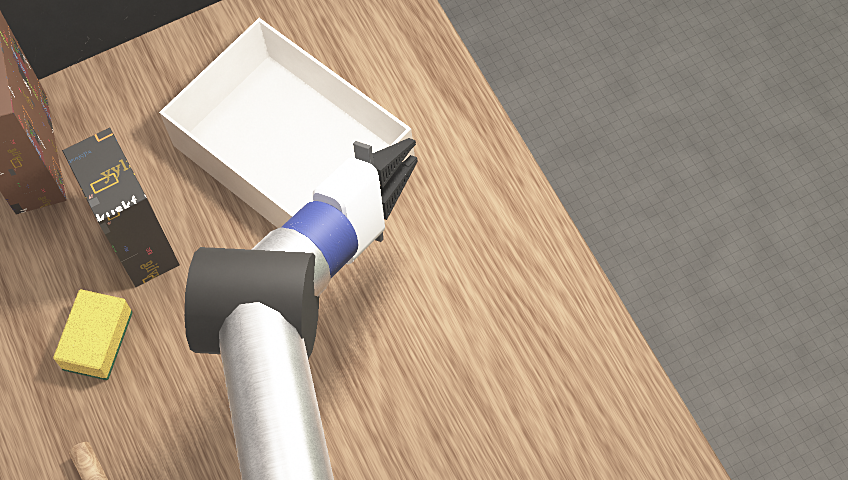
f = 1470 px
**Question:** I'd like the distance from the camera to the box located at column 121, row 207. [m] A rough figure will do.
**Answer:** 1.6 m

**Question:** Which is nearer to the camera, would you say: the spot at pixel column 617, row 67 or the bin located at column 274, row 122?
**Answer:** The bin located at column 274, row 122

**Question:** Along the viewing direction, how far away is the sponge located at column 93, row 334 (m)? A rough figure will do.
**Answer:** 1.7 m

